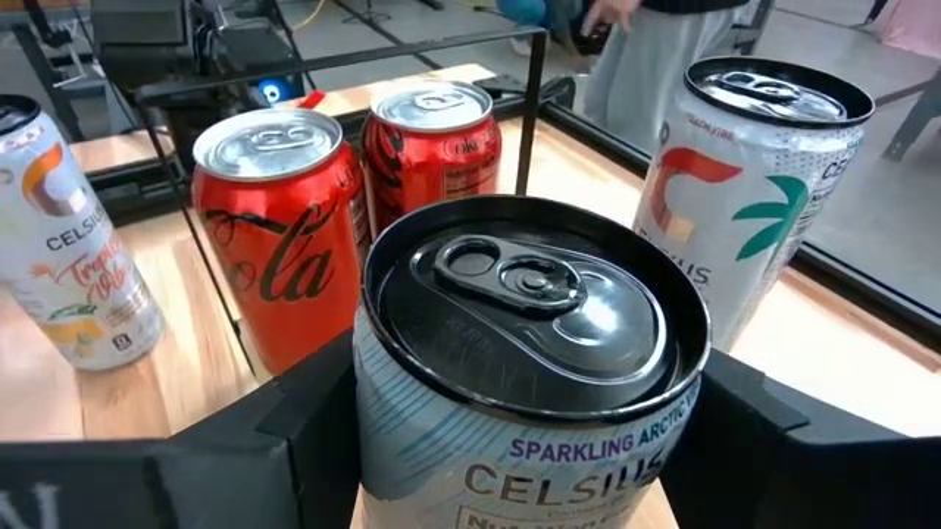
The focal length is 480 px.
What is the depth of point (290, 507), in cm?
6.2
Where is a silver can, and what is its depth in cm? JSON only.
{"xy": [766, 116], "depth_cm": 13.5}
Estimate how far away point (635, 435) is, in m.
0.065
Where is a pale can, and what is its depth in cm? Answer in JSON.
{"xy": [69, 276], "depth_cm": 25.1}
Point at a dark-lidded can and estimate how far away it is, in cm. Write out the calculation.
Location: (531, 335)
Edges: (355, 362), (703, 362)
Span in pixels = 703 − 355 = 348 px
Real span ≈ 5.4 cm
Depth = focal length × real span ÷ span in pixels = 480 × 5.4 ÷ 348 = 7.4 cm
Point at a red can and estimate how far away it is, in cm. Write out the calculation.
Location: (280, 203)
Edges: (220, 260), (363, 198)
Span in pixels = √((363 − 220)² + (260 − 198)²) = 156 px
Real span ≈ 5.9 cm
Depth = focal length × real span ÷ span in pixels = 480 × 5.9 ÷ 156 = 18.2 cm
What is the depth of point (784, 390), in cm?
7.2
